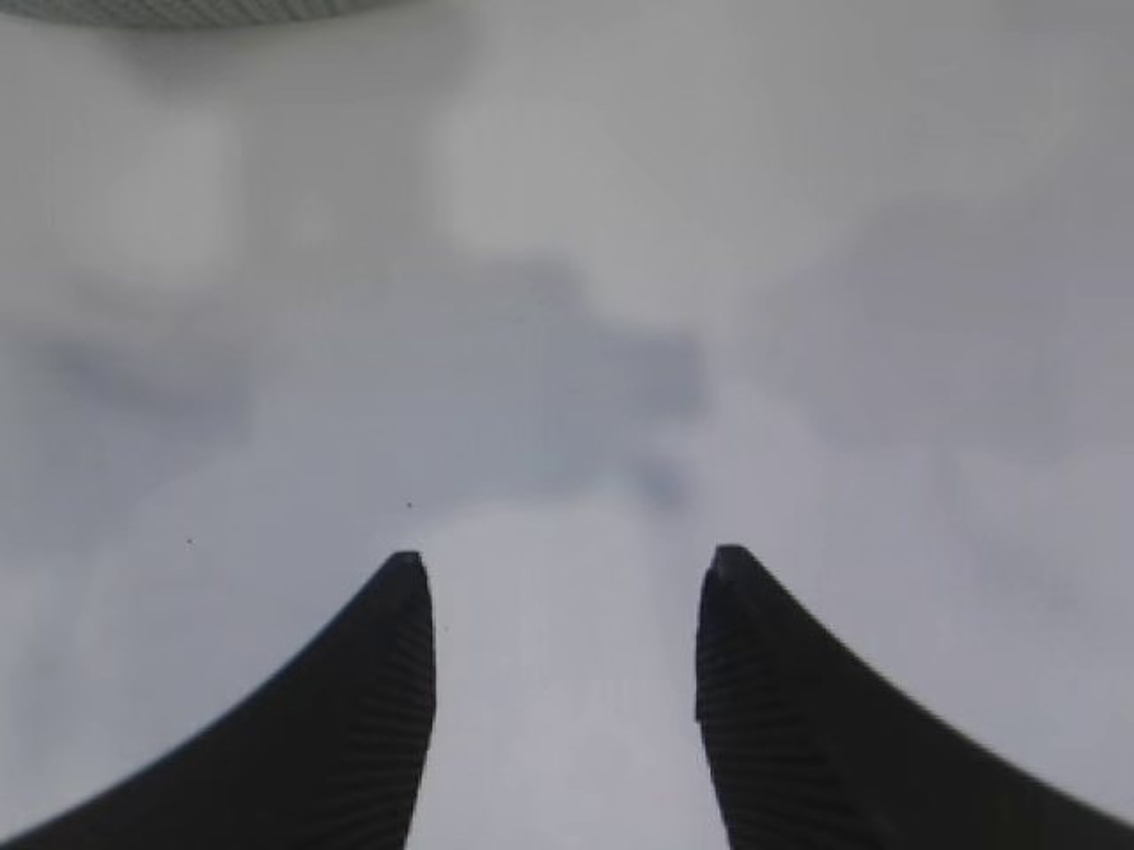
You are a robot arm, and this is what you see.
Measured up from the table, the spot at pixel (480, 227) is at 0.0 inches.
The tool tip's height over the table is 4.3 inches.
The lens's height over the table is 9.1 inches.
